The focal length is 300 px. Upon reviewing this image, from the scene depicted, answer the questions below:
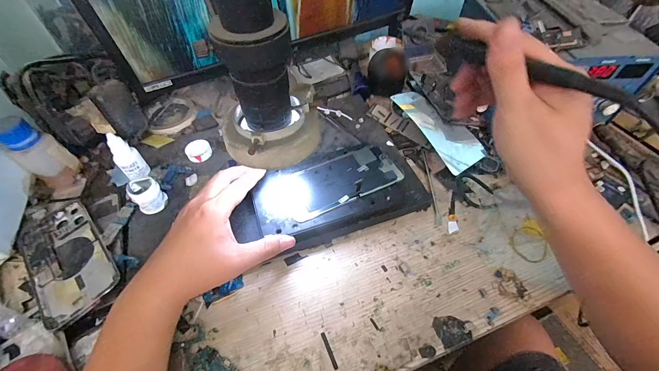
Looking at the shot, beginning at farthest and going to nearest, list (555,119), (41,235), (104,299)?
(41,235)
(104,299)
(555,119)

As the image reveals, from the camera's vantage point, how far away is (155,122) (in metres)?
0.523

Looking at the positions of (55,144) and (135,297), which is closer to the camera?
(135,297)

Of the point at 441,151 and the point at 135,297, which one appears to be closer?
the point at 135,297

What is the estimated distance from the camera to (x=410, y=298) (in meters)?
0.338

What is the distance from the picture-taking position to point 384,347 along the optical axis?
308 mm

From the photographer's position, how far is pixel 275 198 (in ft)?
1.239

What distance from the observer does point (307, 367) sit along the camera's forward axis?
30.0cm

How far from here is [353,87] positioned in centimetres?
54.3

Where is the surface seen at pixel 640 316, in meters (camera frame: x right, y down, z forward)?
(0.279, 0.118, 0.270)

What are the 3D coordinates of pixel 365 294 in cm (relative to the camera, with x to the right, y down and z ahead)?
(4.1, 12.3, 34.2)

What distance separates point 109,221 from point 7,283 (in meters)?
0.126

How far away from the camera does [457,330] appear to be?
31.5cm

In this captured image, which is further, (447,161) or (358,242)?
(447,161)

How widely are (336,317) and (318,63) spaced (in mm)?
455

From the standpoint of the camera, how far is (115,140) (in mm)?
375

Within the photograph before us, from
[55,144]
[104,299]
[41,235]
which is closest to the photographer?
[104,299]

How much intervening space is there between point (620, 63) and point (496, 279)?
0.316 m

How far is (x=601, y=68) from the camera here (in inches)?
15.46

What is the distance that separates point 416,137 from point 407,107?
49mm

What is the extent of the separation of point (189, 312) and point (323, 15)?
1.555 feet

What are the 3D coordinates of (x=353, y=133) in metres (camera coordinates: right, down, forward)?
(0.036, -0.081, 0.465)

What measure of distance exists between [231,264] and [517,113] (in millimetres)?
278
